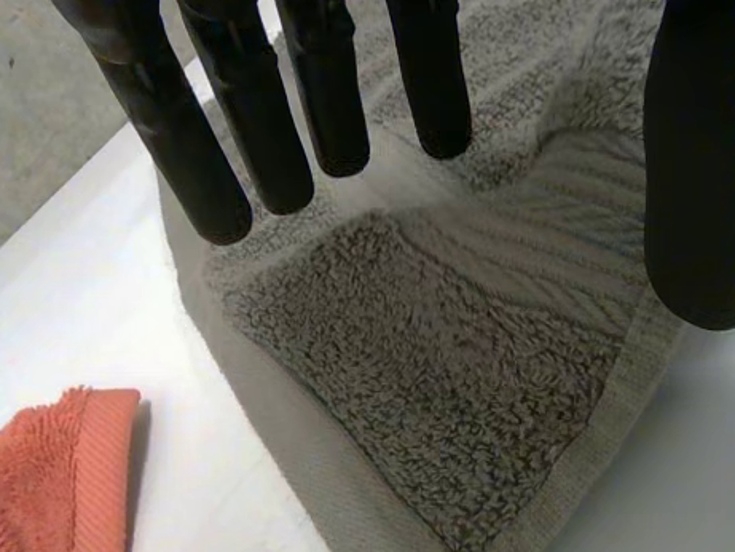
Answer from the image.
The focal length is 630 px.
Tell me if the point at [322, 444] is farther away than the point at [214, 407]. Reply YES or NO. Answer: NO
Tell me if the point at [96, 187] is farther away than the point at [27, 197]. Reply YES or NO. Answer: NO
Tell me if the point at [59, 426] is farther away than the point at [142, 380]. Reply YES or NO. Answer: NO
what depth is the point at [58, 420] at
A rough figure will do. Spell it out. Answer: two hundred six millimetres
